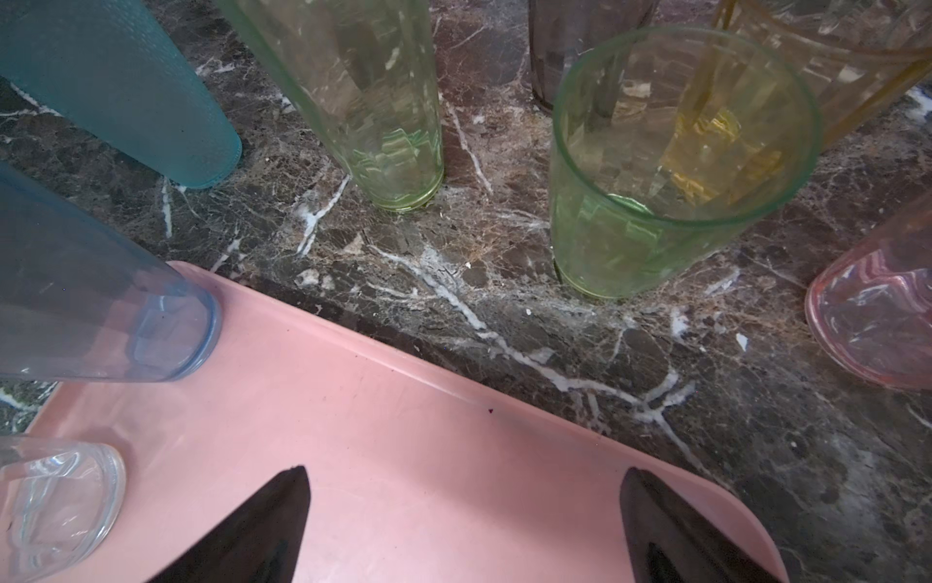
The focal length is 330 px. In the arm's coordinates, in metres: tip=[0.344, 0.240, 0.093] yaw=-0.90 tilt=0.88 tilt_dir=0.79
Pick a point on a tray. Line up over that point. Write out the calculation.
Tray: at (461, 487)
Spot straight below the gripper: (481, 471)
Gap right in the picture ~ -0.010 m
Gap up in the picture ~ -0.006 m
Picture right, in the arm's axes = (cos(yaw), sin(yaw)) = (cos(-0.90), sin(-0.90)) = (0.622, -0.783)
Picture up, in the arm's axes = (-sin(yaw), cos(yaw)) = (0.783, 0.622)
Move = gap right * picture right + gap up * picture up = -0.010 * (0.622, -0.783) + (-0.006) * (0.783, 0.622) = (-0.011, 0.004) m
Target = tip + move = (0.344, 0.240) + (-0.011, 0.004) = (0.333, 0.244) m
Distance to move = sqrt((-0.011)**2 + 0.004**2) = 0.012 m
Lined up to begin with (within 0.02 m)? 0.012 < 0.02, so yes
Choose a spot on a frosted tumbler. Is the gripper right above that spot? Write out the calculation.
Frosted tumbler: at (102, 314)
Spot straight below the gripper: (481, 471)
Gap right in the picture ~ -0.162 m
Gap up in the picture ~ 0.062 m
Picture right, in the arm's axes = (cos(yaw), sin(yaw)) = (cos(-0.90), sin(-0.90)) = (0.622, -0.783)
Picture up, in the arm's axes = (-sin(yaw), cos(yaw)) = (0.783, 0.622)
Move = gap right * picture right + gap up * picture up = -0.162 * (0.622, -0.783) + 0.062 * (0.783, 0.622) = (-0.052, 0.165) m
Target = tip + move = (0.344, 0.240) + (-0.052, 0.165) = (0.292, 0.405) m
Distance to move = sqrt((-0.052)**2 + 0.165**2) = 0.173 m
Lined up (within 0.02 m)? 0.173 >= 0.02, so no
